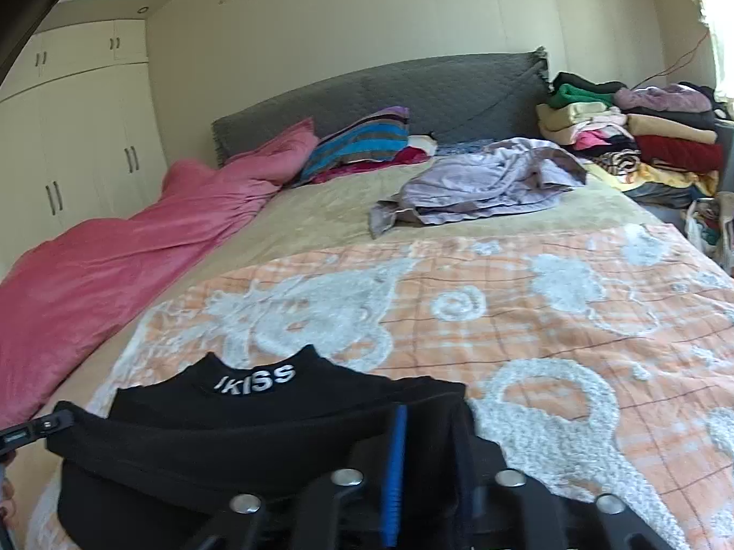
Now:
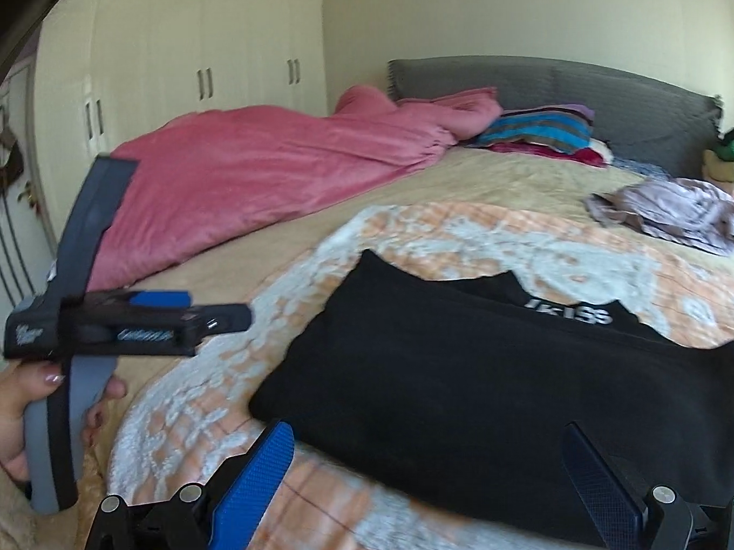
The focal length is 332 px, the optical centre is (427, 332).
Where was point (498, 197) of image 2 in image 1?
[278, 245]
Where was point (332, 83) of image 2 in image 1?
[169, 159]
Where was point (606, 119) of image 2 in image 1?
[428, 111]
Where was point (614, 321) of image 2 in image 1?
[297, 375]
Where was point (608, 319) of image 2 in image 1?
[290, 375]
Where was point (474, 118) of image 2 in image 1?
[289, 157]
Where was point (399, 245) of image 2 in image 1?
[162, 345]
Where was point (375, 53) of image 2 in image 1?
[202, 117]
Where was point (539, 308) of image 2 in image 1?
[224, 387]
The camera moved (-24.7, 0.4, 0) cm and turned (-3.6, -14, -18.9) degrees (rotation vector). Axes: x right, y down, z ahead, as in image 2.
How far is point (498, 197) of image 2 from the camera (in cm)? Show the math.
Match in image 1: (278, 245)
Lens distortion: too large to triangulate
Depth by eye ≈ 73.3 cm
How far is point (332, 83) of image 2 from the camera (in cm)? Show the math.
Match in image 1: (169, 159)
Lens distortion: too large to triangulate
Depth by eye ≈ 212.7 cm
